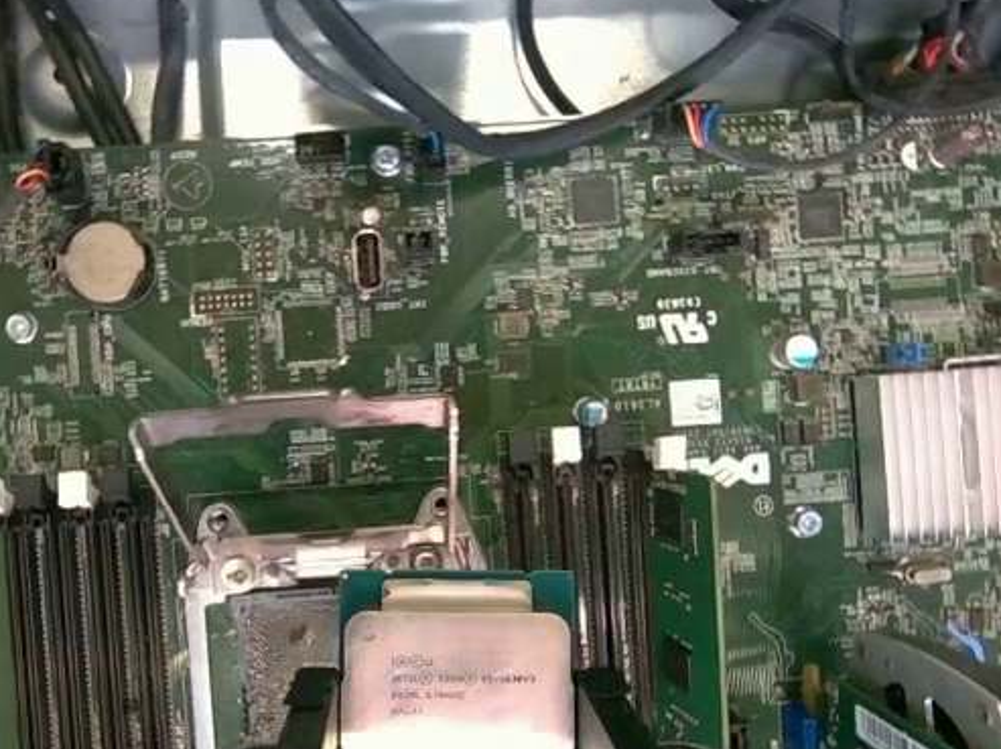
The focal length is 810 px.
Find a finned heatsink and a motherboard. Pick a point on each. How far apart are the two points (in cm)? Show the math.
Finned heatsink: pixel (955, 441), depth ≈ 19.7 cm
Motherboard: pixel (675, 374), depth ≈ 20.5 cm
Difference in the image plane ≈ 6.9 cm
Depth difference = 20.5 - 19.7 = 0.8 cm
Total distance = √(difference in the image plane² + depth difference²) = √(6.9² + 0.8²) = 6.9 cm
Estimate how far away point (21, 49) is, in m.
0.217
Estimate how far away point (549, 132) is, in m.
0.194
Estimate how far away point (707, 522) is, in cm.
17.2
